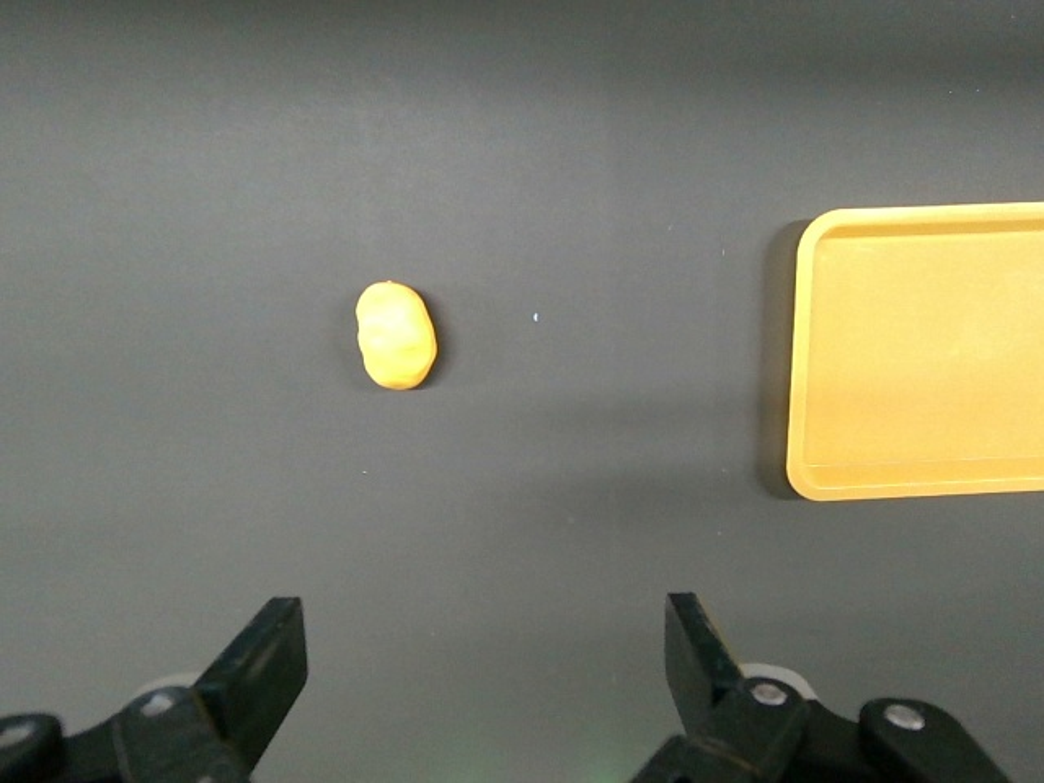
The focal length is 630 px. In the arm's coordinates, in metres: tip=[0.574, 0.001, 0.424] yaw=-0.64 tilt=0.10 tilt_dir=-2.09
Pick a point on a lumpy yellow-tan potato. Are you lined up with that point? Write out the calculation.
Lumpy yellow-tan potato: pixel (397, 333)
Going straight down, the gripper lands at: (510, 380)
Gap right in the picture ≈ -0.092 m
Gap up in the picture ≈ 0.050 m
Picture right, in the arm's axes = (cos(yaw), sin(yaw)) = (cos(-0.64), sin(-0.64)) = (0.802, -0.597)
Picture up, in the arm's axes = (-sin(yaw), cos(yaw)) = (0.597, 0.802)
Move = gap right × picture right + gap up × picture up = -0.092 × (0.802, -0.597) + 0.050 × (0.597, 0.802) = (-0.044, 0.095) m
Target = tip + move = (0.574, 0.001) + (-0.044, 0.095) = (0.530, 0.096) m
Distance to move = √((-0.044)² + 0.095²) = 0.105 m
Lined up (within 0.02 m)? 0.105 ≥ 0.02, so no
